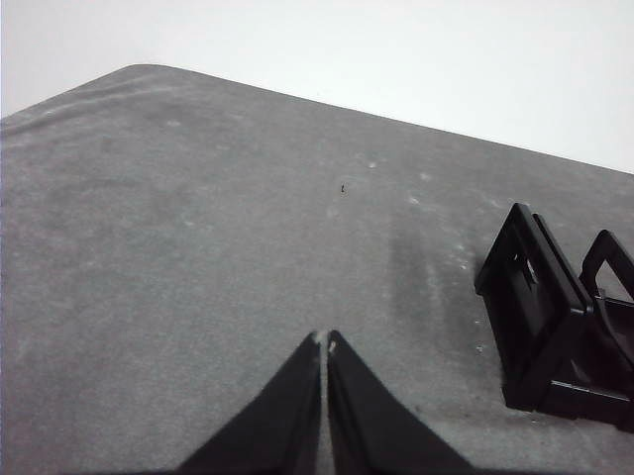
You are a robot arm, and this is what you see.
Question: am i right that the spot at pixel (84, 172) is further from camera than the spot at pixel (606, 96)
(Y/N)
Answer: N.

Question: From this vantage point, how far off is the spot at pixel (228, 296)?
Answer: Roughly 30.2 cm.

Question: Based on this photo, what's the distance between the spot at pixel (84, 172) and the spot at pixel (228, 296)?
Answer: Roughly 20.0 cm.

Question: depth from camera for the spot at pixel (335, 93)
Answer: Roughly 69.2 cm.

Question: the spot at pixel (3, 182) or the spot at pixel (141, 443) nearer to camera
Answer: The spot at pixel (141, 443).

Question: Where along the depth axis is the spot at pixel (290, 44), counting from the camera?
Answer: Roughly 66.4 cm.

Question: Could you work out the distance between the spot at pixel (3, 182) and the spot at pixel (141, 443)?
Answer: Roughly 27.0 cm.

